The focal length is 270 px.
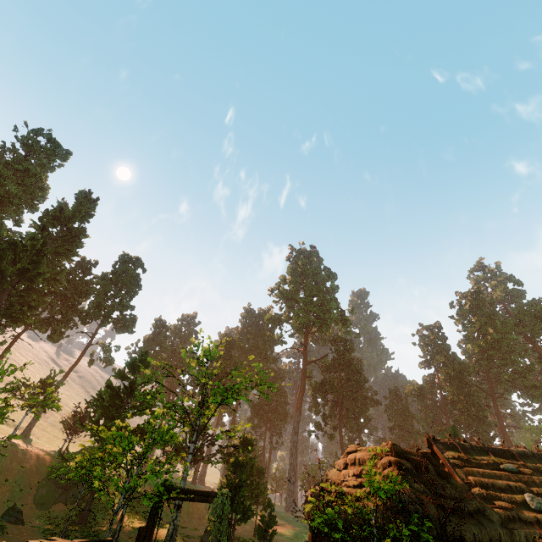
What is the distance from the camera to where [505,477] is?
1606 centimetres

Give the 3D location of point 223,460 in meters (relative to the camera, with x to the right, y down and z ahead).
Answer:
(-5.18, 20.85, 29.86)

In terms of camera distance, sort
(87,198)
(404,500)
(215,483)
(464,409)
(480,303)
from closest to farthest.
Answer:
1. (404,500)
2. (87,198)
3. (464,409)
4. (480,303)
5. (215,483)

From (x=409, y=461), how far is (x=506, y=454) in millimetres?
10485

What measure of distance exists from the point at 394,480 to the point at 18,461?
105ft

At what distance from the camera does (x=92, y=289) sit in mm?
43438

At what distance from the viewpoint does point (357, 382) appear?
4856 cm

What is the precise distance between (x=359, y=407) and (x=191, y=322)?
39186 millimetres

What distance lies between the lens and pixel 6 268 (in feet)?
103

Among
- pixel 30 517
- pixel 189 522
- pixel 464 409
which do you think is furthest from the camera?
pixel 464 409

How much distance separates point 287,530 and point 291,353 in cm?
4468

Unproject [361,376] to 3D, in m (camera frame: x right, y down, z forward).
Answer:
(16.92, 19.78, 50.84)

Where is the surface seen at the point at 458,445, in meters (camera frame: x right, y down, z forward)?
(12.59, 11.68, 18.19)

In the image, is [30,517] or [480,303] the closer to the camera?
[30,517]

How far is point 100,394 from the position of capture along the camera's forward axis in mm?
25344

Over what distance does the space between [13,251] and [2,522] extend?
2824 cm

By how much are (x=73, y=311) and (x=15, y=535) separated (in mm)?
29296

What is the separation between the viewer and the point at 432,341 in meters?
59.2

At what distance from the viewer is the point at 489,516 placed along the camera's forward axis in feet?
40.0

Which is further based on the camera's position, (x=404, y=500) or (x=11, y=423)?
(x=11, y=423)

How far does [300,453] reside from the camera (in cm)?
7331

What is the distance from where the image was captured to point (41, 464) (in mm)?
25781

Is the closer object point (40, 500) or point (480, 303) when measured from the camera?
point (40, 500)
